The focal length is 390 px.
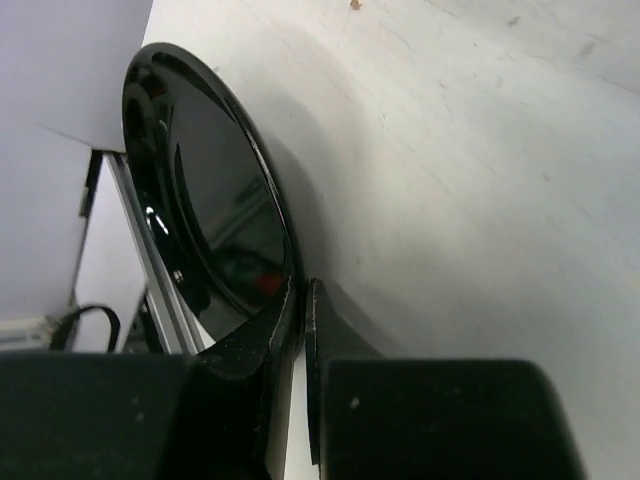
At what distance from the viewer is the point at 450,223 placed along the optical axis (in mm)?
123

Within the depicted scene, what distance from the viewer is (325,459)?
1.17 inches

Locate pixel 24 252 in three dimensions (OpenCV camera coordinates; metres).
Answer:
(-0.365, 0.008, 0.478)

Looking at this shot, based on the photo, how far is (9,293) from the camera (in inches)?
19.77

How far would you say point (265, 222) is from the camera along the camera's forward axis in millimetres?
178

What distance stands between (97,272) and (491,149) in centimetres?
45.9

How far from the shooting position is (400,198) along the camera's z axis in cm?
13.7

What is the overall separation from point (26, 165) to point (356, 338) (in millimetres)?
463

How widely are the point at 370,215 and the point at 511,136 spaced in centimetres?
5.5

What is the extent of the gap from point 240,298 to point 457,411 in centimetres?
18.1

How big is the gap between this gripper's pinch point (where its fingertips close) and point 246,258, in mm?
56

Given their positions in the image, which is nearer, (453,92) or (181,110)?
(453,92)

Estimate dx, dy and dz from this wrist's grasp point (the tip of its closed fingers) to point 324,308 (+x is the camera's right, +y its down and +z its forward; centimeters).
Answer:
(0.7, 0.1, -3.9)

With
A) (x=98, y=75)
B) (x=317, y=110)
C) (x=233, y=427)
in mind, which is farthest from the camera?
(x=98, y=75)

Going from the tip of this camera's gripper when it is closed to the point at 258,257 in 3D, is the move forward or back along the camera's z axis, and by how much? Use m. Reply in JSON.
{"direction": "forward", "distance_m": 0.038}

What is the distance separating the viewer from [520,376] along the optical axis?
33 mm

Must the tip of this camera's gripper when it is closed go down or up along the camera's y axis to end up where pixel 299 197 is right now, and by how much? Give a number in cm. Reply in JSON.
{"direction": "up", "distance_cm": 3.9}

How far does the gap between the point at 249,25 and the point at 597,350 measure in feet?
0.718

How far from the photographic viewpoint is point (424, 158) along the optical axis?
0.130m

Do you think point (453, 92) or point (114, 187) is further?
point (114, 187)

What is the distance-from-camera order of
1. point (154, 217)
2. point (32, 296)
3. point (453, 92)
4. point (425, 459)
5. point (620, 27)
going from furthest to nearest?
point (32, 296) → point (154, 217) → point (453, 92) → point (620, 27) → point (425, 459)

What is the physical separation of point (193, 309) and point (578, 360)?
19.0 centimetres

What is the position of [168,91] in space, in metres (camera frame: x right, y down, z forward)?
(-0.073, -0.075, 0.188)

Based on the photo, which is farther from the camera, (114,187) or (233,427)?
(114,187)

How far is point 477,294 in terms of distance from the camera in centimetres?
11.6

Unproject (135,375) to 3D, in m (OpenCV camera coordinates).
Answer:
(-0.016, 0.011, 0.033)

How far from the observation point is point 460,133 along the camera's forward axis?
0.121 metres
